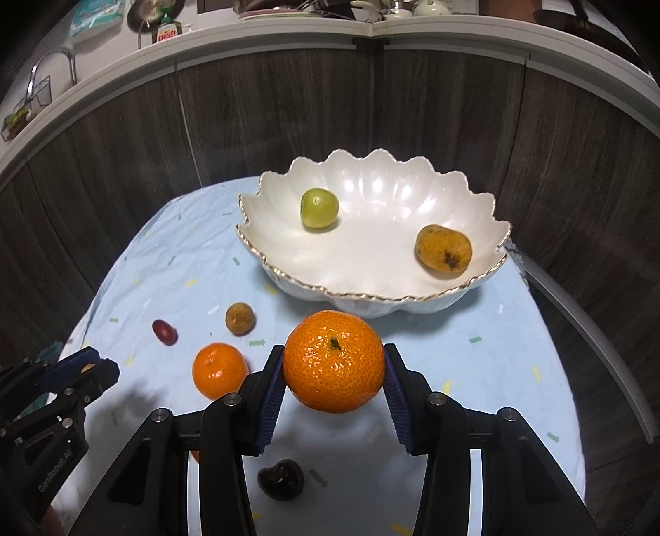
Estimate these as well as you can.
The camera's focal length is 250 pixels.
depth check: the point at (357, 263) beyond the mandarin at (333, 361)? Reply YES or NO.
YES.
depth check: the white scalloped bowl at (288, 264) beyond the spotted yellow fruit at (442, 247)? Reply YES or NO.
YES.
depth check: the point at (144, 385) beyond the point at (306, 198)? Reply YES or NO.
NO.
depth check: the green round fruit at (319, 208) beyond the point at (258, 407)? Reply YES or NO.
YES.
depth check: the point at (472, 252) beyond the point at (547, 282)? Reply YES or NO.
NO.
